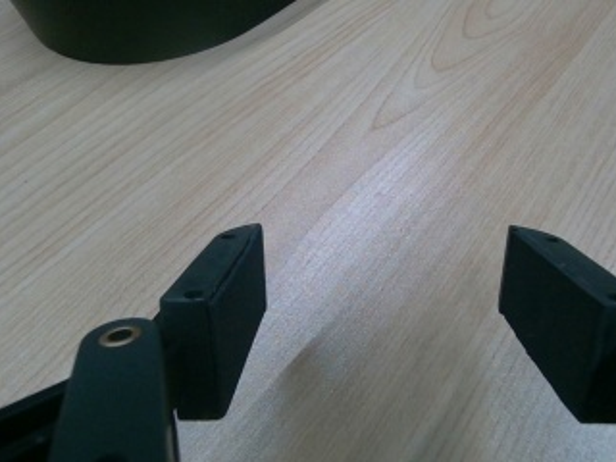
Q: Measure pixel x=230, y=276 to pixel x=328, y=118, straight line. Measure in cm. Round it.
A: A string stretched from pixel x=230, y=276 to pixel x=328, y=118 would measure 11 cm.
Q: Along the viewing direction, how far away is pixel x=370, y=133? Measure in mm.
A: The range from the camera to pixel x=370, y=133 is 165 mm.
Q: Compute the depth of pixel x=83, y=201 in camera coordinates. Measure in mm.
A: Pixel x=83, y=201 appears at a camera distance of 162 mm.
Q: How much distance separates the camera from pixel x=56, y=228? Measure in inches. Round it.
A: Pixel x=56, y=228 appears at a camera distance of 6 in.
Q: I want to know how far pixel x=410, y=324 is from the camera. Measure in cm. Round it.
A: The distance from the camera to pixel x=410, y=324 is 12 cm.
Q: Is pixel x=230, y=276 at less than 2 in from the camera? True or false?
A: false
